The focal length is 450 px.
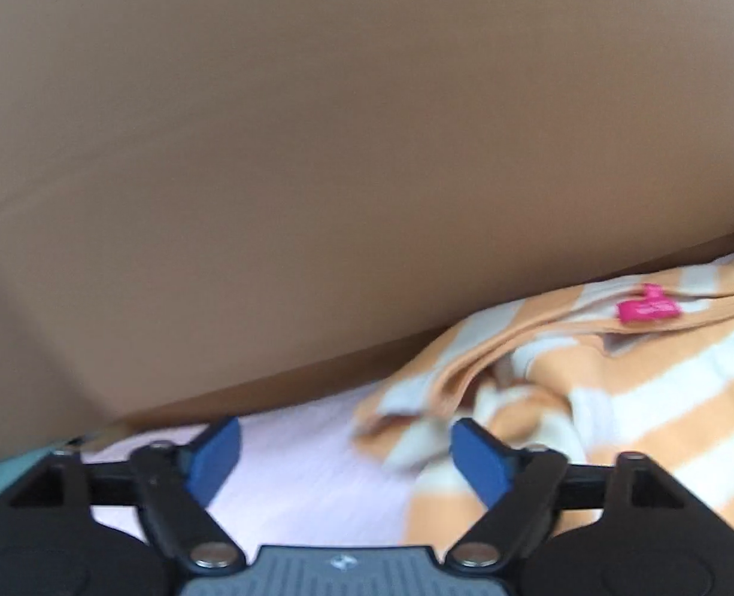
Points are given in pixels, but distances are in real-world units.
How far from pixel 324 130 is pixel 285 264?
0.187 feet

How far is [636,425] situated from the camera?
0.162 metres

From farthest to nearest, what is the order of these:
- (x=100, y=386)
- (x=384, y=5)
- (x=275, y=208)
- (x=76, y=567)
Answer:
(x=100, y=386)
(x=275, y=208)
(x=384, y=5)
(x=76, y=567)

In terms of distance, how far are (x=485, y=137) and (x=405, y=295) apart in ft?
0.254

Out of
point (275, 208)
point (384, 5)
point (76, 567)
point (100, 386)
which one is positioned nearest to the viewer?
point (76, 567)

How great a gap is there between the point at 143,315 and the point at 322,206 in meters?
0.092

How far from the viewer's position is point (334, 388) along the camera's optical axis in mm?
226

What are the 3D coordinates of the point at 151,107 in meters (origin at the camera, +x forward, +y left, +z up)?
(0.130, 0.072, 0.066)

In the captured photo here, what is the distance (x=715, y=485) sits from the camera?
12.7 cm

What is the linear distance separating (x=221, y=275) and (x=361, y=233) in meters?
0.060

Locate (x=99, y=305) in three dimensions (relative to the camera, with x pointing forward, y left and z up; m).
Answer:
(0.172, 0.117, -0.002)

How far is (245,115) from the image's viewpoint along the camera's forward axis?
0.139 meters

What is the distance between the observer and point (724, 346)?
7.03 inches

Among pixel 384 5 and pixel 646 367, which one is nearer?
pixel 384 5

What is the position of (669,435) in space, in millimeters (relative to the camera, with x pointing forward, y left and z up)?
(154, -131, -57)

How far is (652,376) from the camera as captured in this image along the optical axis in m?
0.179

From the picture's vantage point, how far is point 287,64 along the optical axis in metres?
0.131

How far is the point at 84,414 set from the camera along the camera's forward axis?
212 mm

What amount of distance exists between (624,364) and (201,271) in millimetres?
195

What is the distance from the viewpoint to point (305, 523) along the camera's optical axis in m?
0.168

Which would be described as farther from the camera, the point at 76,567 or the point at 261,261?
the point at 261,261

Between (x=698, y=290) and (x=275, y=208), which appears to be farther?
(x=698, y=290)
